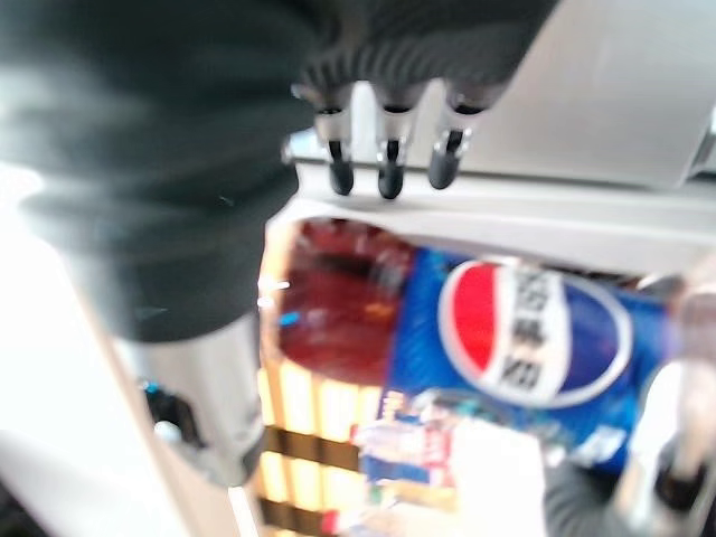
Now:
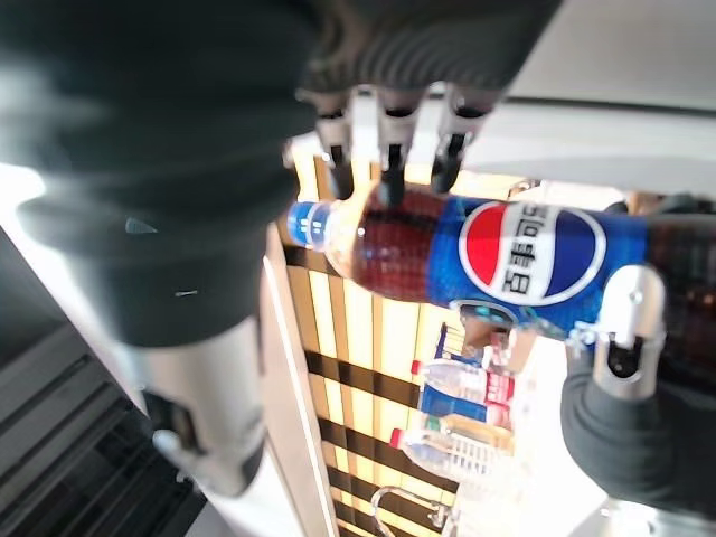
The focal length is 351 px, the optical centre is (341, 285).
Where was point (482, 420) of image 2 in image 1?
[426, 481]
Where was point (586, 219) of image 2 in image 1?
moved
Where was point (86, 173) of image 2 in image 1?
on the gripper
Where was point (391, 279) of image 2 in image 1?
moved
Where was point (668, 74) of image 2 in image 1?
[546, 137]
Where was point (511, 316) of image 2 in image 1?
moved
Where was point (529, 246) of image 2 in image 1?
moved
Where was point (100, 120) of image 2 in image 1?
on the gripper
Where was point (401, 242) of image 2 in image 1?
moved
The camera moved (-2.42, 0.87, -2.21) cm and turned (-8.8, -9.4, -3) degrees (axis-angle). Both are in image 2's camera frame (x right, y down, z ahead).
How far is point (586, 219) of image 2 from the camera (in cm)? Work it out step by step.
Match in image 1: it moved, so can't triangulate
Estimated depth ~ 11.7 cm
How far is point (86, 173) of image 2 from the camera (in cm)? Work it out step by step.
Match in image 1: it moves with the camera, so can't triangulate
Estimated depth ~ 4.8 cm
